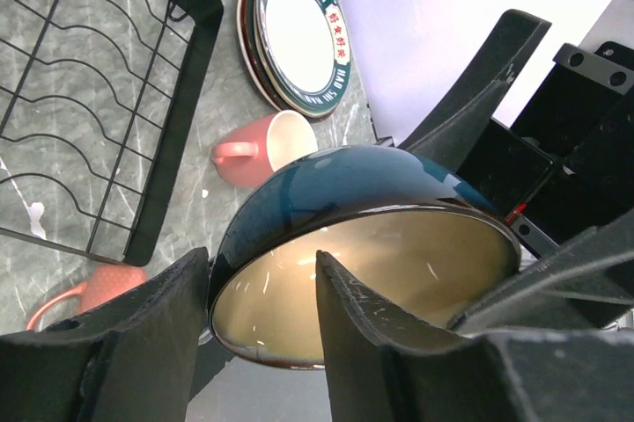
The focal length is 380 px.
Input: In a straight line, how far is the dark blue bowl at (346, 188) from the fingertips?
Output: 5.0 centimeters.
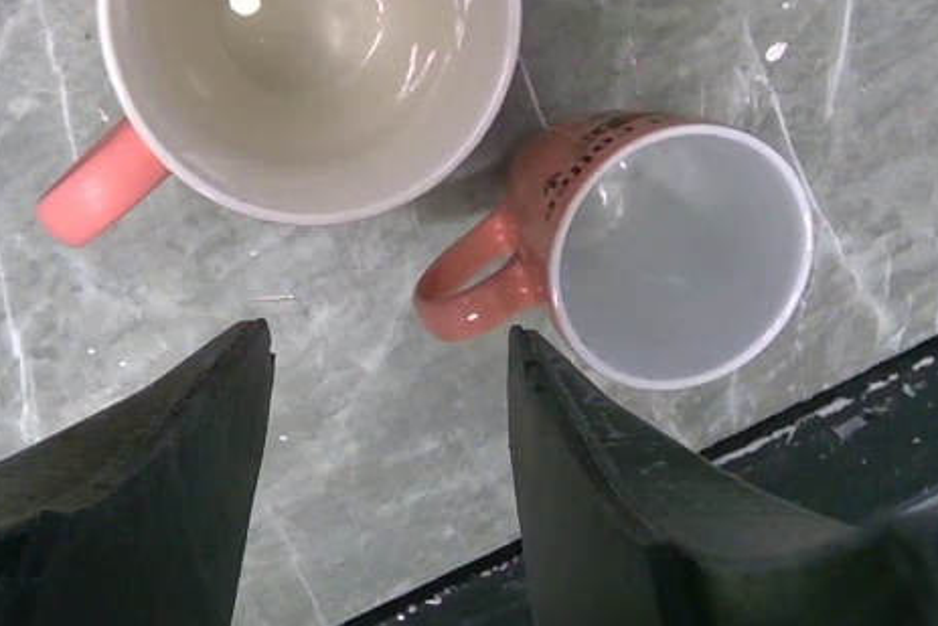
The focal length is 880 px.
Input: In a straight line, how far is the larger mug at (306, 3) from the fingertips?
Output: 14.5 centimeters.
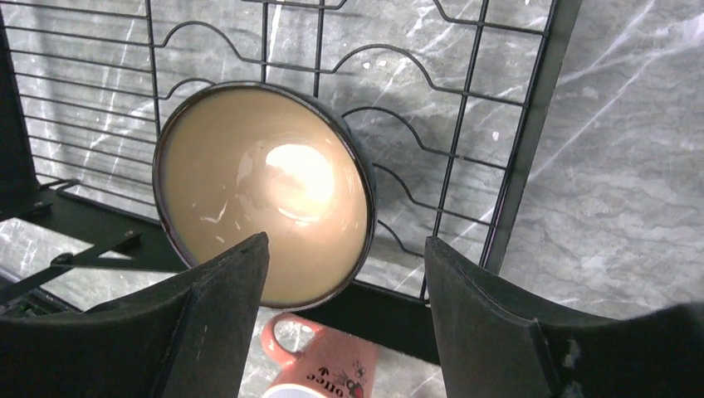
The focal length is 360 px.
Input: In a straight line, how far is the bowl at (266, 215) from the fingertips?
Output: 9.6 centimeters.
